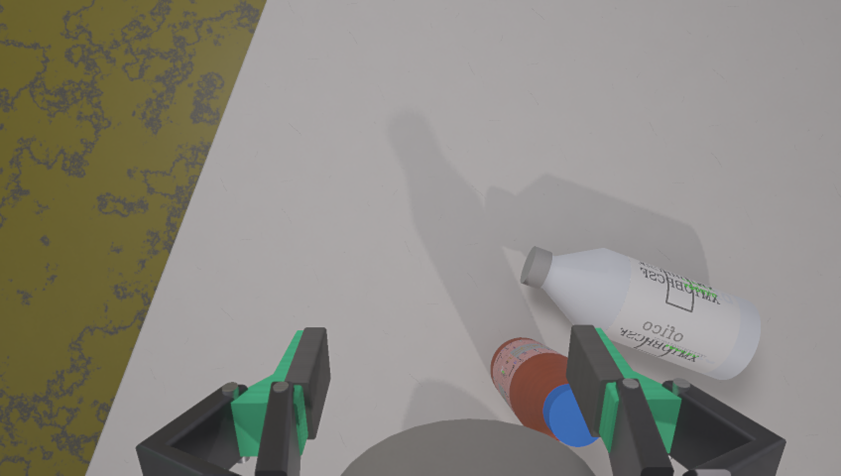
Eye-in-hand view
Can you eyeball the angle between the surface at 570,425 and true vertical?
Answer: About 90°
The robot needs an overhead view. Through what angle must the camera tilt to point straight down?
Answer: About 4°
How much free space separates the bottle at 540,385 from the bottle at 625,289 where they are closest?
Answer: About 25 millimeters
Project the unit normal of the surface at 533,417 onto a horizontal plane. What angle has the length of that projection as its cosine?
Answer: About 24°
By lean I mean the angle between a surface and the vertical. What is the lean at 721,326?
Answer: About 85°
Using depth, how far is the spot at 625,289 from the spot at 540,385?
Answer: About 105 millimeters
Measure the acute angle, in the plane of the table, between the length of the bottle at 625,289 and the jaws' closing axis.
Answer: About 21°
